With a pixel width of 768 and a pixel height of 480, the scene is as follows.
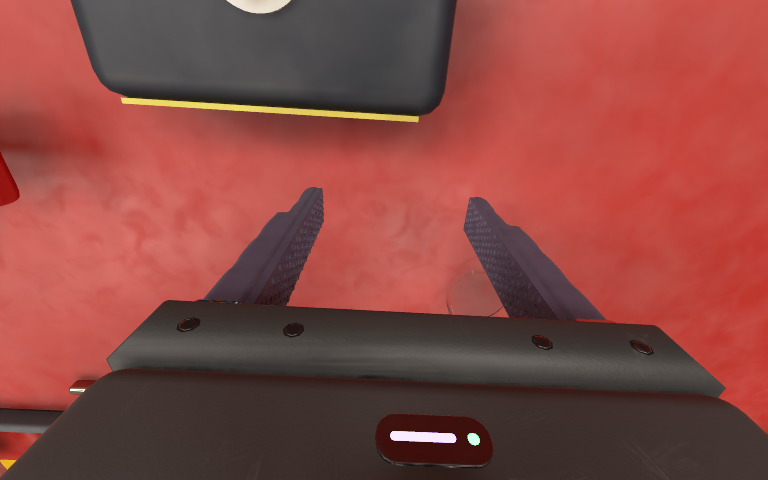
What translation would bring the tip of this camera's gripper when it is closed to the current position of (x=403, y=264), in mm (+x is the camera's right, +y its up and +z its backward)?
(12, -44, -94)

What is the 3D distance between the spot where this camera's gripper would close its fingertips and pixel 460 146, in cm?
8.9

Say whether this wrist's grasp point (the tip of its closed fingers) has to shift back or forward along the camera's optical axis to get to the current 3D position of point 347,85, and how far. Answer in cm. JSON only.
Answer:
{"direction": "back", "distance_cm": 3.9}

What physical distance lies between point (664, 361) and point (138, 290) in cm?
40.0

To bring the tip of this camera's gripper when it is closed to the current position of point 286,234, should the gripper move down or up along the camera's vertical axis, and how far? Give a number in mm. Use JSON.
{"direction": "down", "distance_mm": 18}

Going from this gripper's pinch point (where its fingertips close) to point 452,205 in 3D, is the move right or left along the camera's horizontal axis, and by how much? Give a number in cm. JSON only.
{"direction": "right", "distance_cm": 5.3}

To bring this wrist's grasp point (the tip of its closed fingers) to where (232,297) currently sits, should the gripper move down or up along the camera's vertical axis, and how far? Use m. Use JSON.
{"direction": "down", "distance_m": 0.038}

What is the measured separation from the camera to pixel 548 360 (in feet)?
0.22

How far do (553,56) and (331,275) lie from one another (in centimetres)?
25.5

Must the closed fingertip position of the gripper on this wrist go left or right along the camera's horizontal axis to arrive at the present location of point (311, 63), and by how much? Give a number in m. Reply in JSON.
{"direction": "left", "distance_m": 0.046}

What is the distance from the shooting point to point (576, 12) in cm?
21.0

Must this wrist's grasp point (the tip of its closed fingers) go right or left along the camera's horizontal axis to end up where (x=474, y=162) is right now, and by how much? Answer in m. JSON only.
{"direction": "right", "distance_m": 0.067}

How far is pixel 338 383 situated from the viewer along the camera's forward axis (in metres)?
0.06

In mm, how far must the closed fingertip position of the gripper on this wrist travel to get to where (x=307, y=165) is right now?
97

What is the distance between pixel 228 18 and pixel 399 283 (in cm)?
23.9

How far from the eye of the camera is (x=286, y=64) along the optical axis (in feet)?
0.54

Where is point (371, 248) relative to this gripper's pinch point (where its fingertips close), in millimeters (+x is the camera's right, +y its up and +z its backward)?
(-19, -29, -86)

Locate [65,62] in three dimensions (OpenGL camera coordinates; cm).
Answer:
(-23.1, 12.9, -22.4)

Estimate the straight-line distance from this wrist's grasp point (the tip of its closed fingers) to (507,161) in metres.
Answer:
0.12

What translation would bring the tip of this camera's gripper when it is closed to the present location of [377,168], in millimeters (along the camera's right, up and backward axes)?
(-13, 39, -51)
